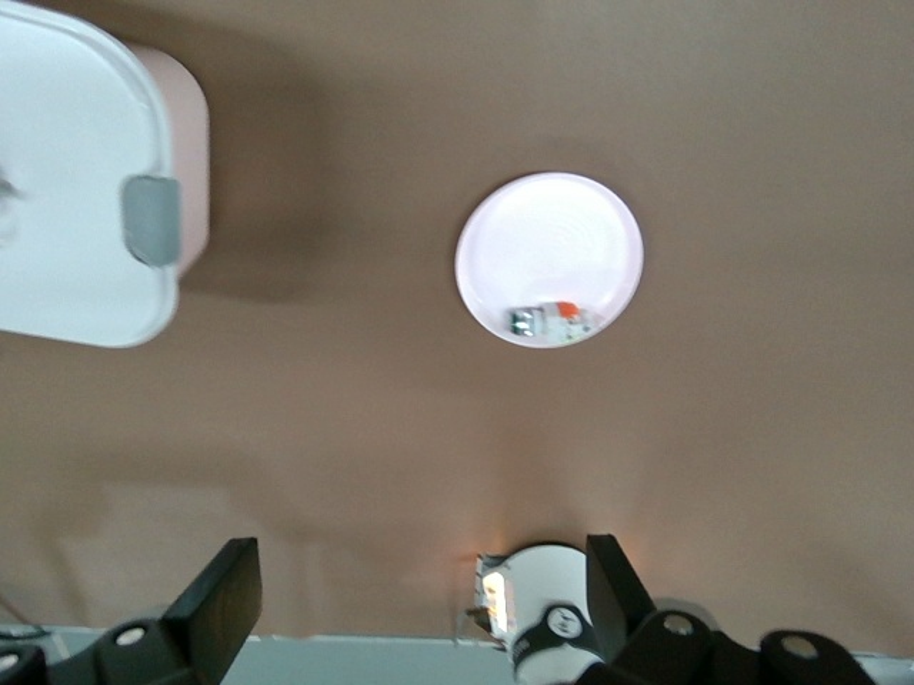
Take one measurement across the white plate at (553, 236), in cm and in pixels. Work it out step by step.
True size ≈ 18.6 cm
Edge pixels: (456, 260), (641, 260)
Apparent size = 641 - 456 = 185 px
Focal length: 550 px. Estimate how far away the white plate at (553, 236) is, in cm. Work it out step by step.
Distance from the camera = focal length * true size / apparent size = 550 * 18.6 / 185 = 55.3 cm
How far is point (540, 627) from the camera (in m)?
0.677
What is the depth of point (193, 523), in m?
0.760
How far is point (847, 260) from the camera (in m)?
0.563
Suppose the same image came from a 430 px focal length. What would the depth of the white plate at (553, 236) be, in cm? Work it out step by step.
Distance from the camera = focal length * true size / apparent size = 430 * 18.6 / 185 = 43.2 cm
